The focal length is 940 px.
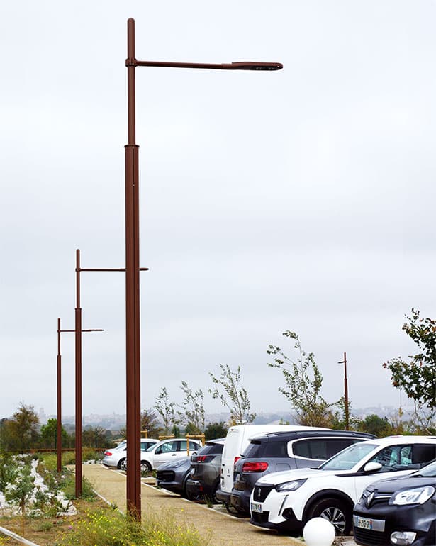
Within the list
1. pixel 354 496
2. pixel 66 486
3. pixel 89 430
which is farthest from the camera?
pixel 89 430

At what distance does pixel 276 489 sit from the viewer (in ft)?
54.5

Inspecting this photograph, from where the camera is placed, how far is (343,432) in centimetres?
1969

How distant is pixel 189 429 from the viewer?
56.4 m

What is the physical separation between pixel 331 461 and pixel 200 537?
18.7 ft

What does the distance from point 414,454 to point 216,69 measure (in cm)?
784

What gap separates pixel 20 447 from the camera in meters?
66.4

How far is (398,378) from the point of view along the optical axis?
99.6ft

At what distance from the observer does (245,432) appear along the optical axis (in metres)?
20.3

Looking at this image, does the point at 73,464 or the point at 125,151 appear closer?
the point at 125,151

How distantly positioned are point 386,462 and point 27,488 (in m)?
8.52

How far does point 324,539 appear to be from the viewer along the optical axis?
9.95m

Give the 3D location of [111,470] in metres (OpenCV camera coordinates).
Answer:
(-5.07, 9.42, 44.84)

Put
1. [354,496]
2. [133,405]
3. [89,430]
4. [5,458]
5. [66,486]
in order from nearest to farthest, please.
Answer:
1. [133,405]
2. [354,496]
3. [5,458]
4. [66,486]
5. [89,430]

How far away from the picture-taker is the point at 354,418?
150 feet

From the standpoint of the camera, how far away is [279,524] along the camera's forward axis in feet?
53.4

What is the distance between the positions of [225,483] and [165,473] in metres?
8.35

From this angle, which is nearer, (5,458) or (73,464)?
(5,458)

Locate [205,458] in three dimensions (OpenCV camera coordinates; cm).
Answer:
(-30, 465, 2356)

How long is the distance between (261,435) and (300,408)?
2319 cm

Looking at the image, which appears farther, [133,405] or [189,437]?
[189,437]

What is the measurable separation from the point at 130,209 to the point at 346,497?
6.82 m

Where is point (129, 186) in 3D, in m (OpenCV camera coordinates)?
(-1.19, -1.16, 12.58)
